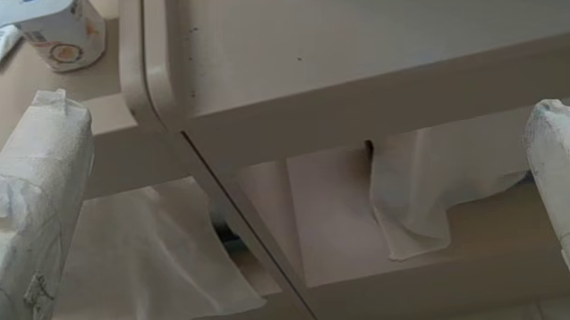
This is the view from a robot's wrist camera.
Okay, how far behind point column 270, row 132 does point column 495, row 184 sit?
362 millimeters.

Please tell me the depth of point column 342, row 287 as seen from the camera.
837 millimeters.

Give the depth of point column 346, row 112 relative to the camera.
391 millimeters.

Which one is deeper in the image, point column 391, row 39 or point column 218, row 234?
Point column 218, row 234.

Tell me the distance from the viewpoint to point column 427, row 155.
697 millimeters.

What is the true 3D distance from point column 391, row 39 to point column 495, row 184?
466 millimeters.

